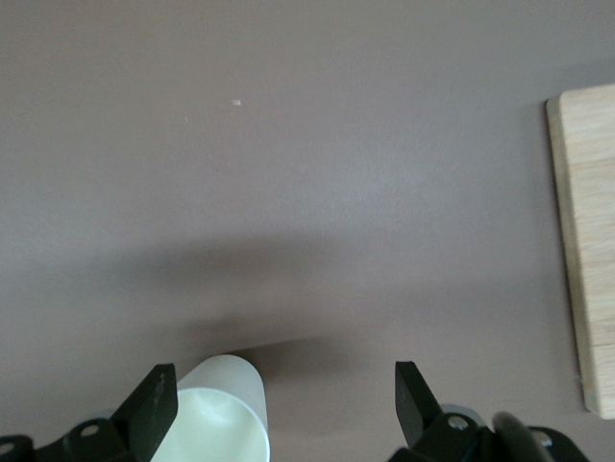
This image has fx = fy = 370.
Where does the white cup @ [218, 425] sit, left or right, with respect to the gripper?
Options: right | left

left

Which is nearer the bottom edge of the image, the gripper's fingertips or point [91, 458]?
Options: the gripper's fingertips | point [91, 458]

point [91, 458]

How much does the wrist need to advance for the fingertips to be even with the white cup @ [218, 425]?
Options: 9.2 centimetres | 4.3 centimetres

9.2 centimetres

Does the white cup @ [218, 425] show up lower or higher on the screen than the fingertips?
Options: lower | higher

lower

